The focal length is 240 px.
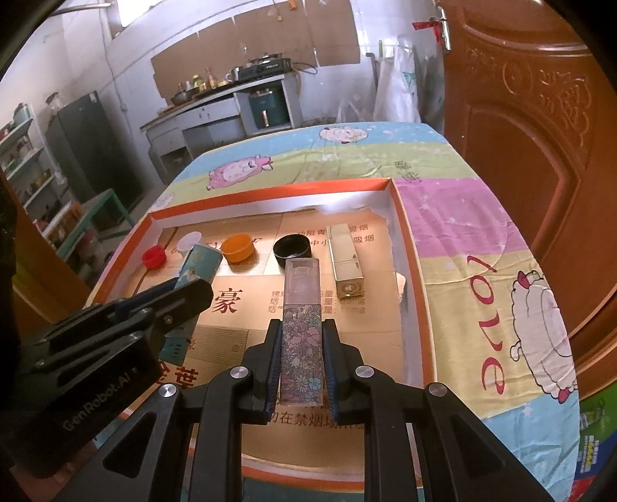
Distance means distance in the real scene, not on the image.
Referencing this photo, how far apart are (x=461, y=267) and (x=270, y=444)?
0.187m

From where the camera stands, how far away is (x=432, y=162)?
0.918ft

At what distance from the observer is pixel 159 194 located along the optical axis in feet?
6.766

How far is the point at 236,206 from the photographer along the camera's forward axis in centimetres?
24.5

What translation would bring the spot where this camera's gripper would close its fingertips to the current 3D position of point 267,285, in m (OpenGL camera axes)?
(-0.029, 0.021, -0.052)

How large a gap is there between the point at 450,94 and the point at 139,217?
2464 millimetres

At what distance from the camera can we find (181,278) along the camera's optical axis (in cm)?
14.0

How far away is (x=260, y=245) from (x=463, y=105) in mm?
806

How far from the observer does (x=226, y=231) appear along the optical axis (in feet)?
0.804

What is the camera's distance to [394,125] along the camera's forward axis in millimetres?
399

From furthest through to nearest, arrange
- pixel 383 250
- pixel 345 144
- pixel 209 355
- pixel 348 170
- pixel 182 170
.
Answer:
pixel 182 170, pixel 345 144, pixel 348 170, pixel 383 250, pixel 209 355

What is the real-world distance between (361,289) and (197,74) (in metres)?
2.288

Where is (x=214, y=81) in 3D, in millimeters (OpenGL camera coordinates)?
(-761, 1540, -1465)

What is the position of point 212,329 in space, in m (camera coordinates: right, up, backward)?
(-0.069, -0.049, -0.164)

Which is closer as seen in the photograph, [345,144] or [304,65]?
[345,144]

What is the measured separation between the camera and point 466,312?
13.8 centimetres

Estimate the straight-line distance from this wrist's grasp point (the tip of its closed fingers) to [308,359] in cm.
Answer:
2.5

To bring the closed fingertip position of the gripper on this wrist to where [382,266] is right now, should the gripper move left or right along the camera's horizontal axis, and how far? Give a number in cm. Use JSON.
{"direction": "right", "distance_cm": 5.6}

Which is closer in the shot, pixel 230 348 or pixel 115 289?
pixel 230 348

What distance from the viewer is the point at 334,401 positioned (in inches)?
2.78

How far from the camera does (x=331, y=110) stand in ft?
5.267

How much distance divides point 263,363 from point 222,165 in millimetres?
413

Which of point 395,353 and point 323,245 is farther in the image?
point 323,245

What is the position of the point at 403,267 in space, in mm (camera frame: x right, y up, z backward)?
(71, -2, -161)

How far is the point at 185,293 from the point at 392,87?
1319 mm

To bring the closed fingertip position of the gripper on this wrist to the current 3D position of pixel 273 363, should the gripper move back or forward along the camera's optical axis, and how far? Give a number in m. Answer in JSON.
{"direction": "back", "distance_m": 0.042}

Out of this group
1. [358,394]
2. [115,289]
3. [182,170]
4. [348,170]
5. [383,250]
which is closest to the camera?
[358,394]
